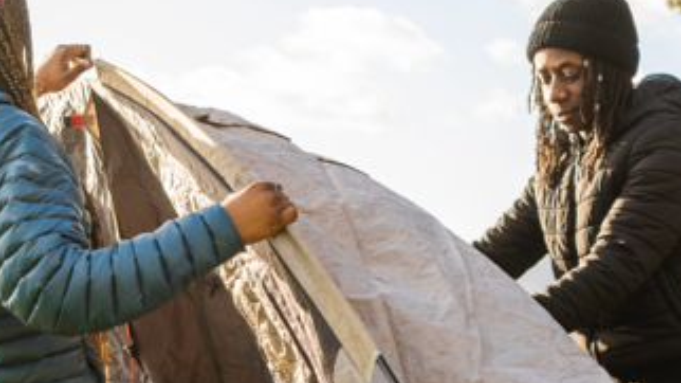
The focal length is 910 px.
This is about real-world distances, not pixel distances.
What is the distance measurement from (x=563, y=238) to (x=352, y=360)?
1.26 m

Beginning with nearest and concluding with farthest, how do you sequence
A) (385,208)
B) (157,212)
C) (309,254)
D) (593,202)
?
(309,254)
(385,208)
(593,202)
(157,212)

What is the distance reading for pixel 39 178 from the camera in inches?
59.4

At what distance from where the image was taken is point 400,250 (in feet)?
7.00

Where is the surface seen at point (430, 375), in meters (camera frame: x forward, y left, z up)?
(1.88, -0.18, -0.38)

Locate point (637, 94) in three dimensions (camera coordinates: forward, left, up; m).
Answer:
(2.70, -0.84, 0.27)

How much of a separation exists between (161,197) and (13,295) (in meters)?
1.68

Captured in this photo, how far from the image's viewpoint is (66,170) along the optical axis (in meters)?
1.60

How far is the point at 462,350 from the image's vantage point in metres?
1.92

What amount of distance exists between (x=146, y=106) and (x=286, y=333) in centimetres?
87

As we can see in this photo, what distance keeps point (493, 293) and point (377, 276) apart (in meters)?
0.27

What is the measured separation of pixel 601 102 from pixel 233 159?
114 centimetres

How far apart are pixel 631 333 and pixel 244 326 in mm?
1276

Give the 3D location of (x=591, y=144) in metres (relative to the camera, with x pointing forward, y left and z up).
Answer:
(2.73, -0.72, 0.13)

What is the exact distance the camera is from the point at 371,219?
216cm

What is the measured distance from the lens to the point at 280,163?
220 cm

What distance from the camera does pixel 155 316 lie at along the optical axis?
3063 mm

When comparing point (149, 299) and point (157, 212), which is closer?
point (149, 299)

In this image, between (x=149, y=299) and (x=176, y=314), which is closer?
(x=149, y=299)

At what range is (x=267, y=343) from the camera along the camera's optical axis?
6.58 ft

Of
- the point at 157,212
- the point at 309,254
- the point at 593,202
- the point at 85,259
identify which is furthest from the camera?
the point at 157,212

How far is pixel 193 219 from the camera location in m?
1.57

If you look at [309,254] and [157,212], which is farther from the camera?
[157,212]
